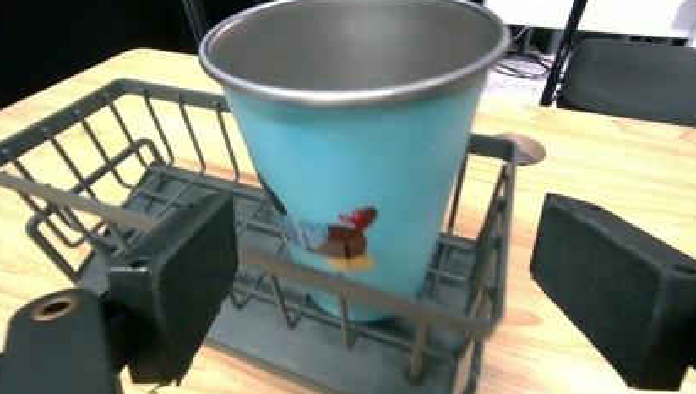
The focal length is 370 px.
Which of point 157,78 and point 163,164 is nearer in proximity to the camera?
point 163,164

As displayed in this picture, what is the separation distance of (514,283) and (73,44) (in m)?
1.278

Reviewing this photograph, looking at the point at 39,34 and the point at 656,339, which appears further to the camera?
the point at 39,34

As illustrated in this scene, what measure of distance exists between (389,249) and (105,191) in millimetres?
280

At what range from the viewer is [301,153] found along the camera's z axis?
0.099 meters

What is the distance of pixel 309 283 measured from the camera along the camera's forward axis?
0.116 metres

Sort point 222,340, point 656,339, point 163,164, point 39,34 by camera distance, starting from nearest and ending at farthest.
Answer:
point 656,339
point 222,340
point 163,164
point 39,34

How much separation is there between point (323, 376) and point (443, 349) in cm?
5.8

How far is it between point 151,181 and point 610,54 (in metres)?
0.960

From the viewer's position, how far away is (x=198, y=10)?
4.246ft

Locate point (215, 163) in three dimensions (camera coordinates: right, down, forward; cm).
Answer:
(-11.7, -3.0, 32.5)

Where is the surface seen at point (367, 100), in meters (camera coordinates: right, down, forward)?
(0.004, -0.022, 0.084)

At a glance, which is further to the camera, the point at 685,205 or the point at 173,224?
the point at 685,205

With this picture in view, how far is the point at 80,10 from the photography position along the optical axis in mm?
1013

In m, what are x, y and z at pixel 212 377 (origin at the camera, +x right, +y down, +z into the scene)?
(-0.071, 0.095, 0.191)

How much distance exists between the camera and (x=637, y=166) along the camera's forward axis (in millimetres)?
297

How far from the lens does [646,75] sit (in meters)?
0.732

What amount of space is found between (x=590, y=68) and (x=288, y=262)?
0.886 m

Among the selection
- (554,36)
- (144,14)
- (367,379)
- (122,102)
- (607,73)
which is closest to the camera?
(367,379)

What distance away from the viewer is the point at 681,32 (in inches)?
48.78

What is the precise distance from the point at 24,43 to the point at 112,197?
0.951 m

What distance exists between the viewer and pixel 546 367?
18.7cm

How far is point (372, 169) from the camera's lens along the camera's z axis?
0.101 m
